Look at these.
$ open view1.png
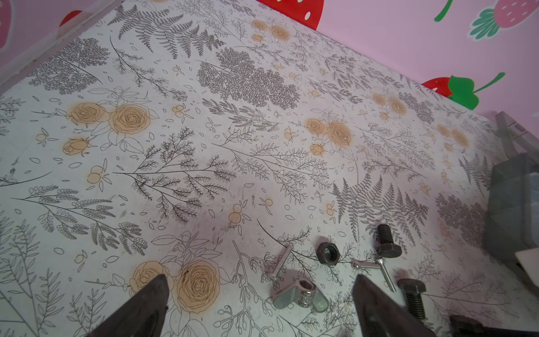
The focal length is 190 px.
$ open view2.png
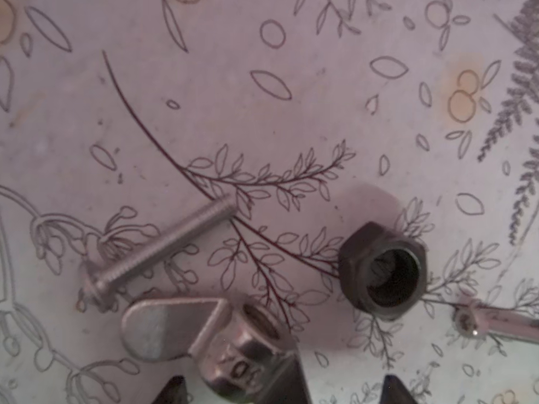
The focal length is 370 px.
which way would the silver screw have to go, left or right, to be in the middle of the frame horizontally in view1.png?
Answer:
left
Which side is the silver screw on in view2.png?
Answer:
left
